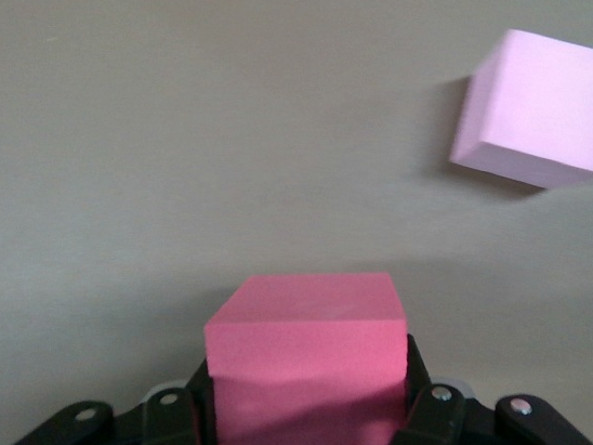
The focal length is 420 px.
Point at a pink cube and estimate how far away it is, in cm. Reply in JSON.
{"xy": [548, 104], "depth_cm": 20.0}
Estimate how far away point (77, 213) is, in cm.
25.8
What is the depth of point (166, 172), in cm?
26.0
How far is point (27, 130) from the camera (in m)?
0.263
